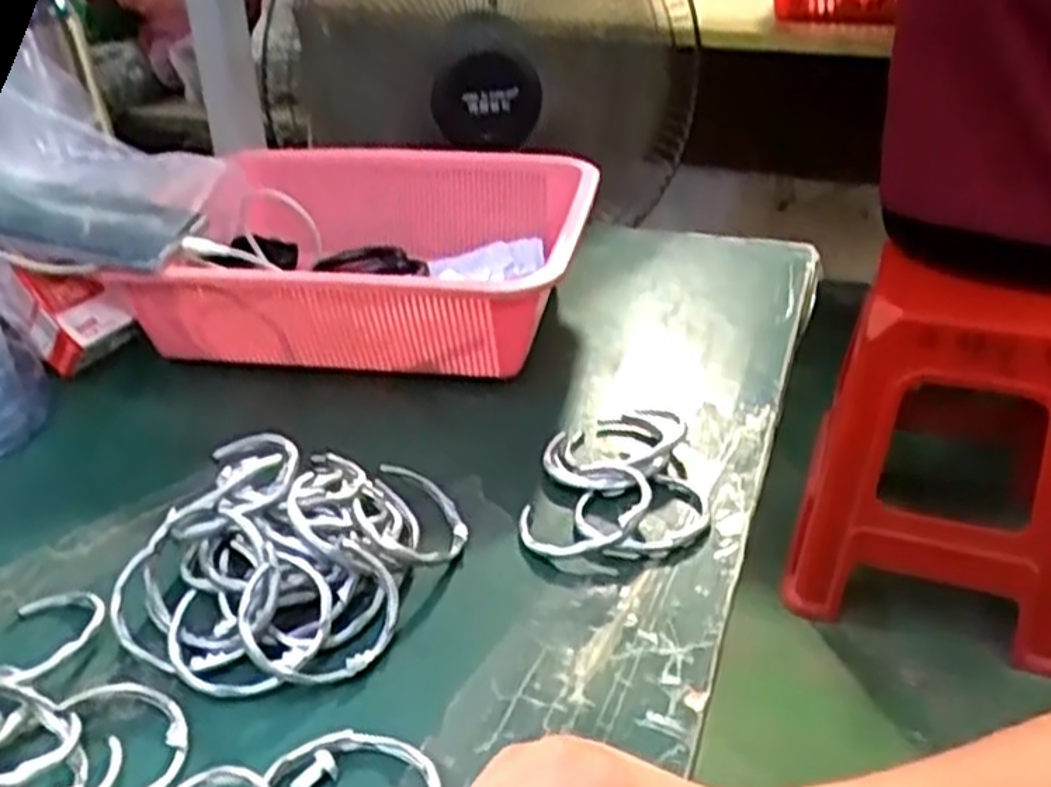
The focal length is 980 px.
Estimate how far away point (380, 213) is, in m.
0.616
